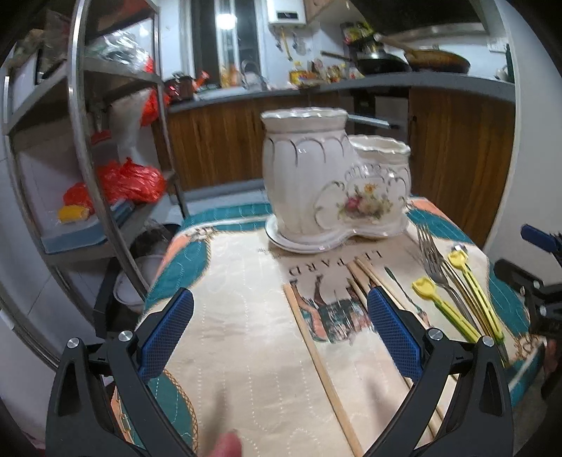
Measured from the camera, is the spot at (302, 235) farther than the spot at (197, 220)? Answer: no
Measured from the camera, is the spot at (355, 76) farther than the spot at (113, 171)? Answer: yes
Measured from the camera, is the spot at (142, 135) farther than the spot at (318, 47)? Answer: no
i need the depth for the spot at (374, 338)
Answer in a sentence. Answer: In camera coordinates, the spot at (374, 338) has a depth of 5.7 in.
